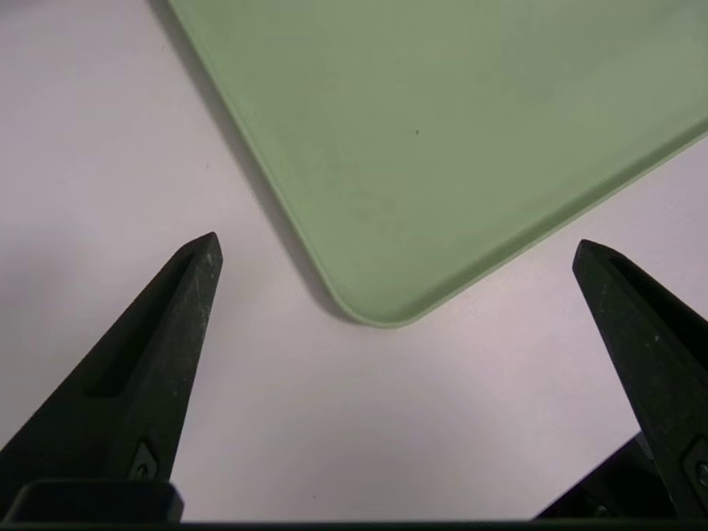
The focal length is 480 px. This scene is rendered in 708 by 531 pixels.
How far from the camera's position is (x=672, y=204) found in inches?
12.15

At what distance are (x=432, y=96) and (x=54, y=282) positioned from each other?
21.5cm

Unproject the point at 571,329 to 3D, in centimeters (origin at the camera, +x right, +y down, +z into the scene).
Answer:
(13.3, 3.9, 28.6)

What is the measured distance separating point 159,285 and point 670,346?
0.098 meters

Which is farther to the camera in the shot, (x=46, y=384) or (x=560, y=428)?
(x=560, y=428)

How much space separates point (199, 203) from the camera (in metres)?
0.237

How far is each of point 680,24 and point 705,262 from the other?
161 mm

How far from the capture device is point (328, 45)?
0.254m

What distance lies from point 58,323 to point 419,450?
0.191 meters

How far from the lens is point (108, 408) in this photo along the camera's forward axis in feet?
0.235

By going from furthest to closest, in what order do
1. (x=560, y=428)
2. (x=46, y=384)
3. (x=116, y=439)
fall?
(x=560, y=428) > (x=46, y=384) > (x=116, y=439)

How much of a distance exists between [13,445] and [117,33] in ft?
0.739

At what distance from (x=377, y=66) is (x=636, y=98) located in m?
0.175

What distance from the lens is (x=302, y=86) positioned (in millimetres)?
250

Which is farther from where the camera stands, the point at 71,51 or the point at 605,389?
the point at 605,389

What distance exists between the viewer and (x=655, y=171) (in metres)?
0.306

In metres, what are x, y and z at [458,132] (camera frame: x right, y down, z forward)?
(0.060, -0.076, 0.271)

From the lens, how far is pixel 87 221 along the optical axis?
22.4cm

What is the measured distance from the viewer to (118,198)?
227mm

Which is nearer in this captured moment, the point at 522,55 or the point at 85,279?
the point at 85,279

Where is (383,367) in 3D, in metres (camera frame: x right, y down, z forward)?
(0.016, 0.055, 0.256)

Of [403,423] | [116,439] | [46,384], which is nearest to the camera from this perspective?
[116,439]

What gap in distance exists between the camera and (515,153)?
0.279 m
